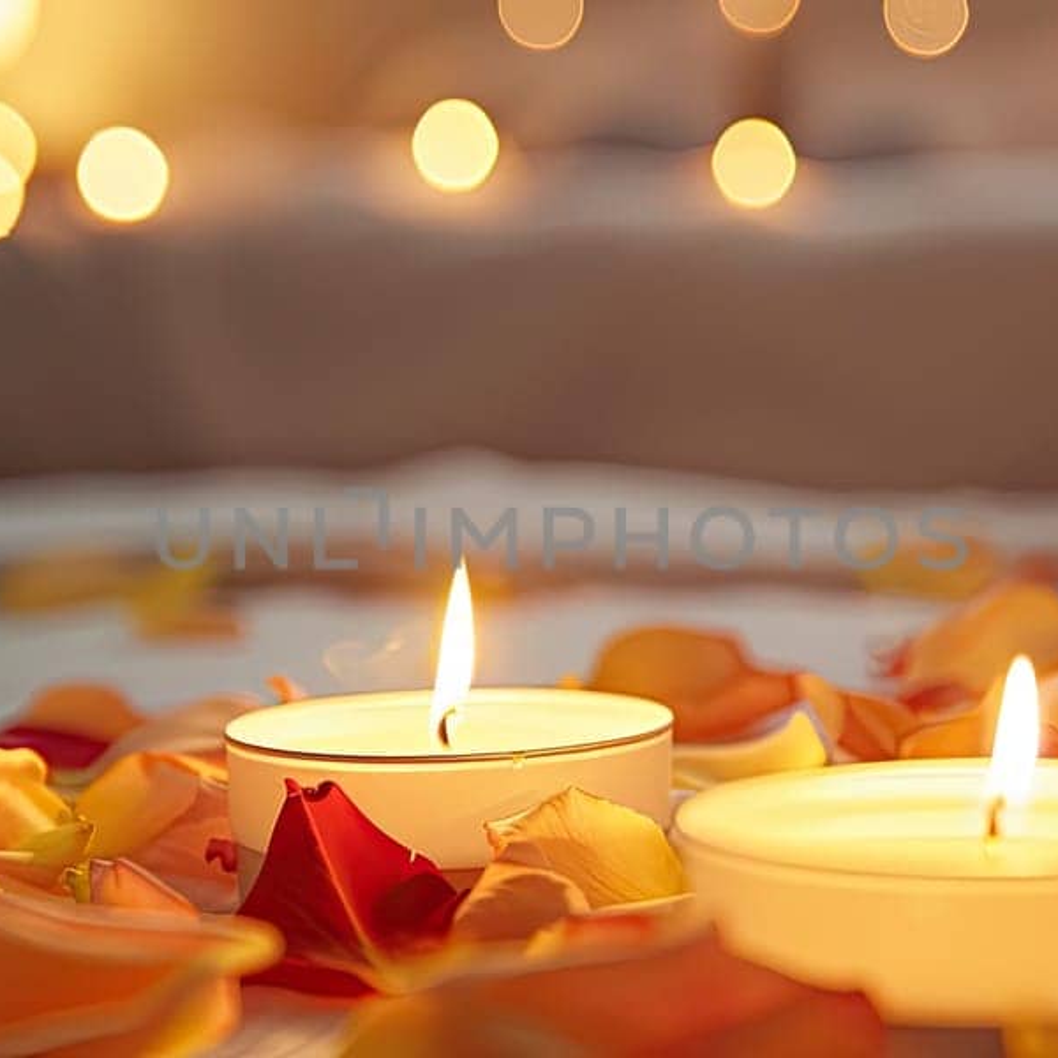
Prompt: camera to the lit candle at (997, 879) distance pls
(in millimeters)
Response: 276

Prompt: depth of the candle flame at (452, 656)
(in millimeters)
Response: 378

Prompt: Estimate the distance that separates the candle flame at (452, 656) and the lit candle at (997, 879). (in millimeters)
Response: 115

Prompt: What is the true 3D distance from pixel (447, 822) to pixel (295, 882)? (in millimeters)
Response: 27

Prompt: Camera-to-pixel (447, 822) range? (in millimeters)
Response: 338

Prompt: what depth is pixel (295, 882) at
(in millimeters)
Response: 317

